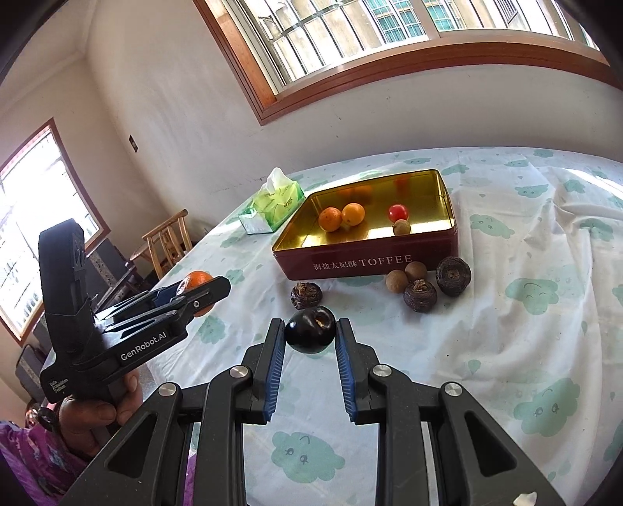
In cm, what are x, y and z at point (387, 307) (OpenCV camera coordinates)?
(7.9, 4.3, 23.5)

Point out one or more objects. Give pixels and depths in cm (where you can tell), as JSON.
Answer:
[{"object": "purple sleeve", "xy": [35, 459]}, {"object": "small dark round fruit", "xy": [310, 329], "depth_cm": 11.1}]

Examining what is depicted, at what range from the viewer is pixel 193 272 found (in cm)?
19.4

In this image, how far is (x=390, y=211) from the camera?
1.074ft

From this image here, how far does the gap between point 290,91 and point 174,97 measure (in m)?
0.86

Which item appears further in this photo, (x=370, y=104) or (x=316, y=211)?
(x=370, y=104)

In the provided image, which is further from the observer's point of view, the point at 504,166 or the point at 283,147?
the point at 283,147

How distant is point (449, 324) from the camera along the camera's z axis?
185mm

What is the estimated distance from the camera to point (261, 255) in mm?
433

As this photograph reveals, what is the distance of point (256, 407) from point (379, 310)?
7.67 inches

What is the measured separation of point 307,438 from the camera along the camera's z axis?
0.16m

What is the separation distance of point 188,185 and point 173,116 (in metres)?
0.61

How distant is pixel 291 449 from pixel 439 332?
0.16 meters

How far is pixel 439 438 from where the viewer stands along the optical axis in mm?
51

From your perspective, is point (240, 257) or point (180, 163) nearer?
point (240, 257)

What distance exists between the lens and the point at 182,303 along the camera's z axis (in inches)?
6.01

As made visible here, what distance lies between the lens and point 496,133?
446 millimetres

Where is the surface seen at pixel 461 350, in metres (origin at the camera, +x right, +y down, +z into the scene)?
(0.126, 0.071, 0.161)
